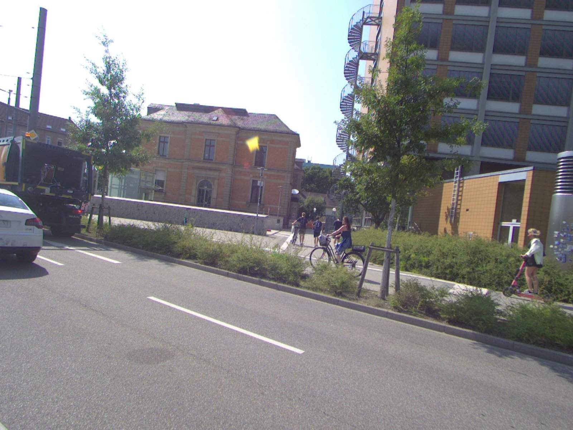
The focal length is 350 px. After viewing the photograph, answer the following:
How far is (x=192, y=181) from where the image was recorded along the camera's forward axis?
1662 inches

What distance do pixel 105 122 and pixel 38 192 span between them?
3116 mm

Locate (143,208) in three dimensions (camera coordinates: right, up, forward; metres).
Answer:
(-10.45, 0.47, 25.23)

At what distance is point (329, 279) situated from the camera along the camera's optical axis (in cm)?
795

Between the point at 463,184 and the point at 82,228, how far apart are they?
72.7 ft

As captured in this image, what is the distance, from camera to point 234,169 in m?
42.6

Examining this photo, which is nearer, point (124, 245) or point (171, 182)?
point (124, 245)

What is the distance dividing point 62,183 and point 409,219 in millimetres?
27809

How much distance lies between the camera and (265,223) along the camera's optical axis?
23454mm

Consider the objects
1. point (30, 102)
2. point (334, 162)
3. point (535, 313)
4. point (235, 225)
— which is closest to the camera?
point (535, 313)

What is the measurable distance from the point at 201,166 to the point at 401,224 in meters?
29.6

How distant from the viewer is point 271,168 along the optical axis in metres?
42.3

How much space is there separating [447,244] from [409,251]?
4.70ft

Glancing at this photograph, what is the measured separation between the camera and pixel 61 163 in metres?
12.3

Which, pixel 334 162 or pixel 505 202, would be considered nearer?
pixel 505 202

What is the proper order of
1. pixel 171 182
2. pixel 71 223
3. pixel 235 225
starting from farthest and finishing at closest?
pixel 171 182 > pixel 235 225 > pixel 71 223

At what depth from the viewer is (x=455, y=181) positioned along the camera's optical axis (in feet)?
79.9

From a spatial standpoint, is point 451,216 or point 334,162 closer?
point 451,216

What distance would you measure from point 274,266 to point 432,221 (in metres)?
22.1

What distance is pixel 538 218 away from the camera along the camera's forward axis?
17504 millimetres

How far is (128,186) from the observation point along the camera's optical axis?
1344 inches

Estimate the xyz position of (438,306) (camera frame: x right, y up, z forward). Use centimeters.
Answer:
(286, -167, 678)

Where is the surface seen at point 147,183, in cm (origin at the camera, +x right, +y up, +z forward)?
(-1412, 308, 3512)
